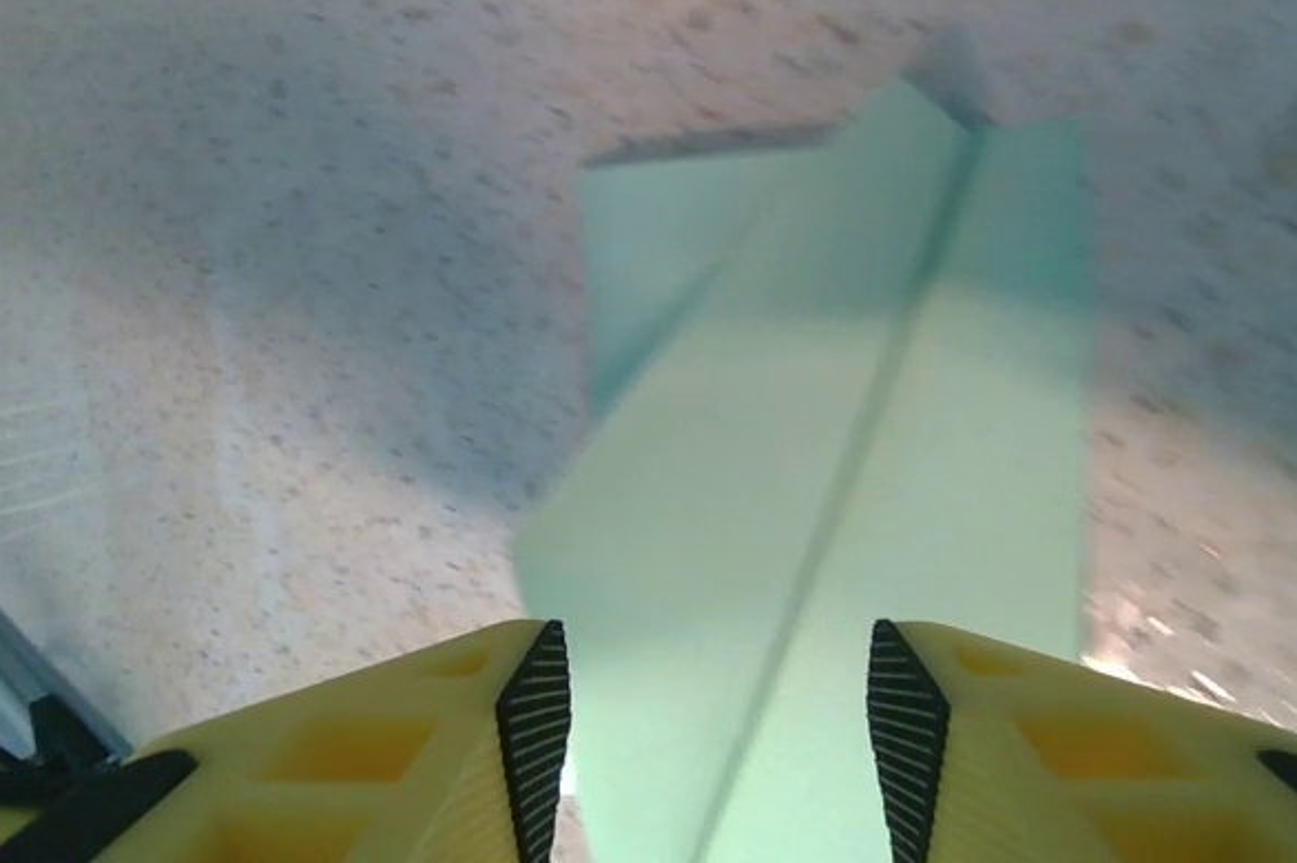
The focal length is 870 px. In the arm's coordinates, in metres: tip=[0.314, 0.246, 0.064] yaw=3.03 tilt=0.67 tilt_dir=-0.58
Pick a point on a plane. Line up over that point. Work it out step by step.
Plane: pixel (882, 443)
Going straight down, the gripper lands at: (930, 501)
Offset right in the image ~ -0.009 m
Offset up in the image ~ 0.008 m
Image right, in the arm's axes = (cos(yaw), sin(yaw)) = (cos(3.03), sin(3.03)) = (-0.994, 0.111)
Image up, in the arm's axes = (-sin(yaw), cos(yaw)) = (-0.111, -0.994)
Move = offset right * image right + offset up * image up = -0.009 * (-0.994, 0.111) + 0.008 * (-0.111, -0.994) = (0.008, -0.009) m
Target = tip + move = (0.314, 0.246) + (0.008, -0.009) = (0.322, 0.237) m
Distance to move = sqrt(0.008**2 + (-0.009)**2) = 0.012 m
Already lined up (within 0.02 m)? 0.012 < 0.02, so yes
